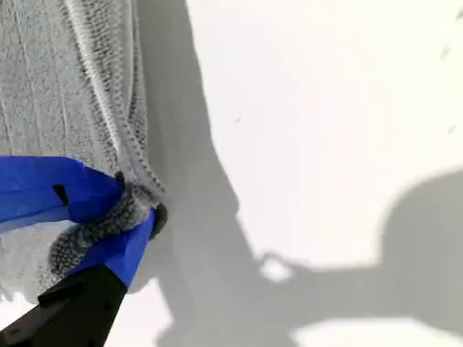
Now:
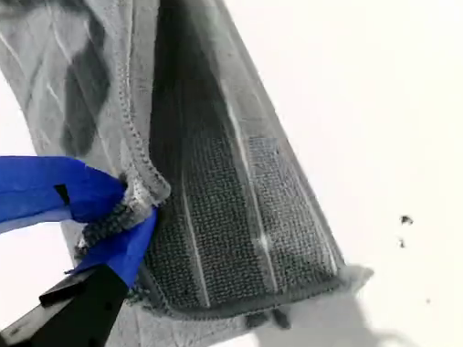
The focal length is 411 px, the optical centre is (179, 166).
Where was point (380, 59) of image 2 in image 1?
out of view
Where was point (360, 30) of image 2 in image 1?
out of view
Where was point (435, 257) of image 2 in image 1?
[438, 26]
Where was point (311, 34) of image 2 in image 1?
out of view
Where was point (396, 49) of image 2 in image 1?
out of view
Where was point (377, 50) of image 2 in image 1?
out of view
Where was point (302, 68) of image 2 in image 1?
out of view
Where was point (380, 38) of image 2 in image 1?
out of view
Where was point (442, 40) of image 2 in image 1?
out of view
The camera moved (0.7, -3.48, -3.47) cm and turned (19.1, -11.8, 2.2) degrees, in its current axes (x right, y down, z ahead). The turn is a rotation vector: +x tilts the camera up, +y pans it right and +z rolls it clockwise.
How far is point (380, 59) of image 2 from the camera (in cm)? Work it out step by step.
Same point in image 1: out of view, so can't triangulate
Depth by eye ≈ 15.0 cm
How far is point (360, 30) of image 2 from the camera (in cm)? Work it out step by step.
Same point in image 1: out of view, so can't triangulate
Depth by eye ≈ 15.5 cm
